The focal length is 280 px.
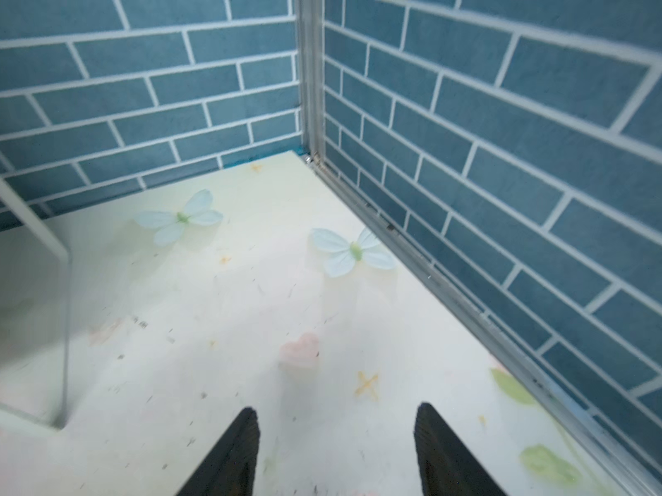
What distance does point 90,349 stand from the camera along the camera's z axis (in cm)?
26.2

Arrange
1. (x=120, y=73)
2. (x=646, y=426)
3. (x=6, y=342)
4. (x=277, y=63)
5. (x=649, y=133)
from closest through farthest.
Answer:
(x=649, y=133) < (x=646, y=426) < (x=6, y=342) < (x=120, y=73) < (x=277, y=63)

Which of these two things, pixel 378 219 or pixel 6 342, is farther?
pixel 378 219

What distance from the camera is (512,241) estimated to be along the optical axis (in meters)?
0.283

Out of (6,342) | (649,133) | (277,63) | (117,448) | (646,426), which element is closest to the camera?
(649,133)

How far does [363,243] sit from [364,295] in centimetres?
7.6

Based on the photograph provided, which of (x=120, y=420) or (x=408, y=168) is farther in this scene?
(x=408, y=168)

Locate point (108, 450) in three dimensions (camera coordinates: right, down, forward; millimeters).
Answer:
(-170, 145, 208)

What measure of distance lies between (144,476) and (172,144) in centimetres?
40.8

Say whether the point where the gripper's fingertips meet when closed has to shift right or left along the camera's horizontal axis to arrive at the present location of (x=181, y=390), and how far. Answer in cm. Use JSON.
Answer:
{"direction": "left", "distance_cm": 12.8}

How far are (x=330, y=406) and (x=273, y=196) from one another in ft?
0.945

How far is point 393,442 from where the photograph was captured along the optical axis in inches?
8.49

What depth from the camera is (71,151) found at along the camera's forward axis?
1.262 ft

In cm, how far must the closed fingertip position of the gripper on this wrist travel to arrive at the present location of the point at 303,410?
15.8

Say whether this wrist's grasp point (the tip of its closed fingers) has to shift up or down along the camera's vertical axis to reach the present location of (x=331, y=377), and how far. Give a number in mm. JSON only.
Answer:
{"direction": "down", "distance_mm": 56}

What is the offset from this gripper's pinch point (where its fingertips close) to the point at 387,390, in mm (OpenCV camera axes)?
(50, 64, 150)

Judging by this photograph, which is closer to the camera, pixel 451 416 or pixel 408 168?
pixel 451 416

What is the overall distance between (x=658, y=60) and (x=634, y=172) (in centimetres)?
6.2

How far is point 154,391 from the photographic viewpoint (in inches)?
9.36

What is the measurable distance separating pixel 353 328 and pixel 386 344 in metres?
0.035

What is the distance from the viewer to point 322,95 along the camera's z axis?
49.3 centimetres

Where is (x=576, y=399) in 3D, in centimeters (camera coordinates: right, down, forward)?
(24.9, 14.5, 27.8)

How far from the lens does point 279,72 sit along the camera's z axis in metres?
0.463

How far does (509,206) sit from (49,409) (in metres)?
0.440

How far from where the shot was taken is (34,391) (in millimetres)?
236

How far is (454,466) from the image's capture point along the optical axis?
0.213 ft

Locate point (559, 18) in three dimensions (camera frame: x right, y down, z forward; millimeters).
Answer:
(163, -153, 206)
